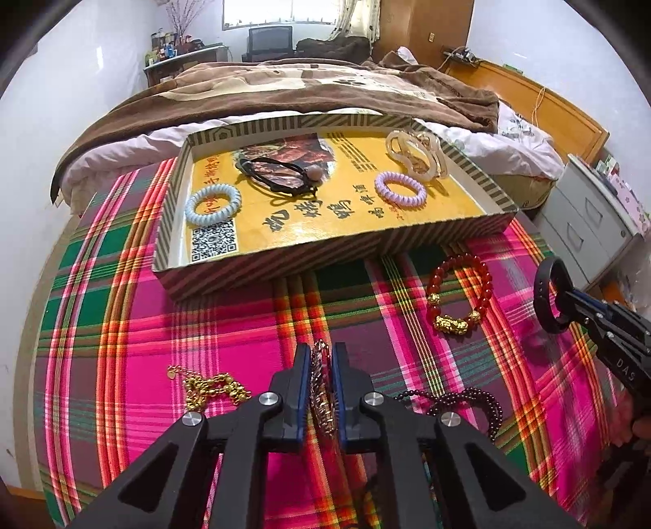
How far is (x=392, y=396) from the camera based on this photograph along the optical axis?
12.9cm

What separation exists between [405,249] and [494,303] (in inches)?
3.50

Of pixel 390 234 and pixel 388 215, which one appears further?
pixel 388 215

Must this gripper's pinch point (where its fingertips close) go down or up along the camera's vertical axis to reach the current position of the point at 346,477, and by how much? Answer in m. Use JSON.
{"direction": "down", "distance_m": 0.066}

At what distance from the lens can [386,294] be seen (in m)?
0.168

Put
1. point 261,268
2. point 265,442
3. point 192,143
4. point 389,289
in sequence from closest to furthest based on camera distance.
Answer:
1. point 265,442
2. point 261,268
3. point 389,289
4. point 192,143

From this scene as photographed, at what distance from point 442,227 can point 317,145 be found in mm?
196

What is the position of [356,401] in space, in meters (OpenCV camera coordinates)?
(0.011, 0.039, 0.076)

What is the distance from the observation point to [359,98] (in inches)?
24.47

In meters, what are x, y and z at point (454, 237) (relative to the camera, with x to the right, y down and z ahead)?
(0.115, -0.041, 0.194)

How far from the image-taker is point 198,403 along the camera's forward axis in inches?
4.62

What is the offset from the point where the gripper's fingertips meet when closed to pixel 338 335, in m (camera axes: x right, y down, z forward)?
(0.010, -0.004, 0.019)

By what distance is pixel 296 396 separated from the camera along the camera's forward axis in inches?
3.07

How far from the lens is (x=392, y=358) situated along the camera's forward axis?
14.3cm

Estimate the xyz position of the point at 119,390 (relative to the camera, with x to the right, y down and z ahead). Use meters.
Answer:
(-0.133, 0.070, 0.112)

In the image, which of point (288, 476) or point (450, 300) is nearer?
point (288, 476)

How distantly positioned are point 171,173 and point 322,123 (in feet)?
0.690

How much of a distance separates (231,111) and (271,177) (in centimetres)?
44.2

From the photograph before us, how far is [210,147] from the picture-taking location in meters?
0.262

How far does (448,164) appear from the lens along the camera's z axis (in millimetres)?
273

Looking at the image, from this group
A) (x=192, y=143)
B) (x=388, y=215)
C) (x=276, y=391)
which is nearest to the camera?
(x=276, y=391)

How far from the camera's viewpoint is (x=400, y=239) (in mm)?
171

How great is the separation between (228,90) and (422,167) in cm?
77.1

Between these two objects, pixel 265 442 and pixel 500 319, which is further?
pixel 500 319

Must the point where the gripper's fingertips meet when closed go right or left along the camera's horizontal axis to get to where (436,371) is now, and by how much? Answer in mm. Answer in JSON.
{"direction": "right", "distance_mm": 72}

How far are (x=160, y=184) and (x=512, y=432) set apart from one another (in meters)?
0.408

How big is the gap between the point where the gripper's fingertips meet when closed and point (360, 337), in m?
0.030
